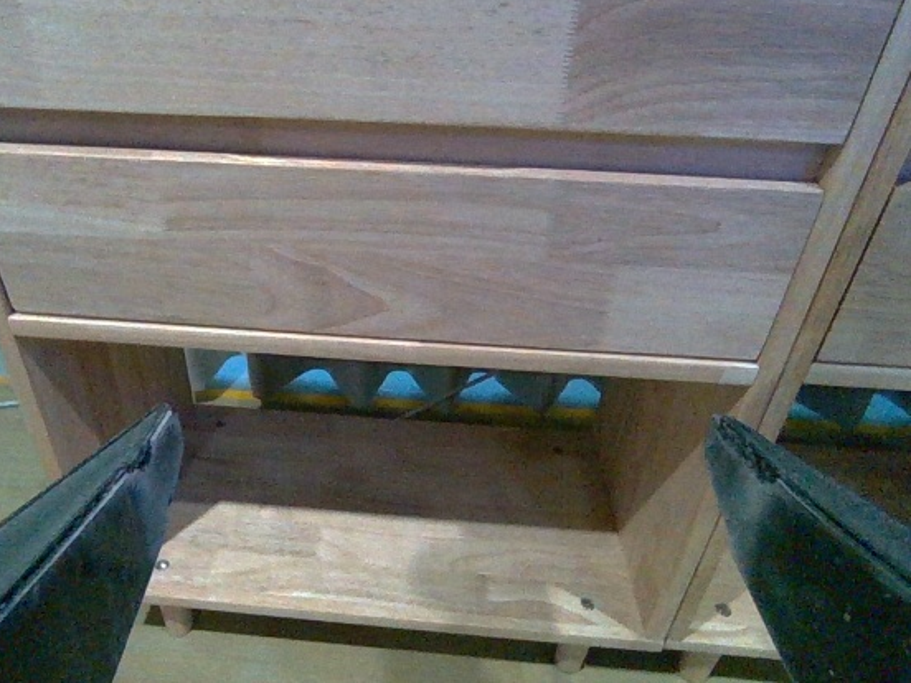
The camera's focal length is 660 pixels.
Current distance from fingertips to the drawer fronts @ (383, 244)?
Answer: About 33.3 centimeters.
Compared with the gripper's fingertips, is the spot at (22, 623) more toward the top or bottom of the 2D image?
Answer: Bottom.
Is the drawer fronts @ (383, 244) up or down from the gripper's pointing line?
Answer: Down.
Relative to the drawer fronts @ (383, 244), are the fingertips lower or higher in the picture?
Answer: Lower.
